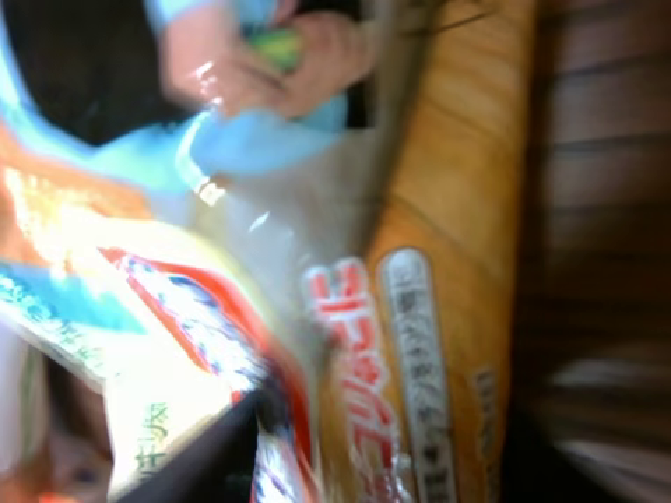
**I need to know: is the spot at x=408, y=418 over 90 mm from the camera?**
No

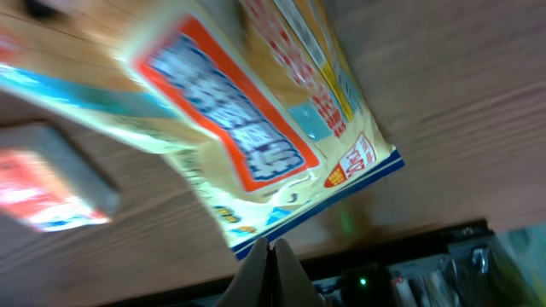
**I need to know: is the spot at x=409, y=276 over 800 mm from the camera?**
No

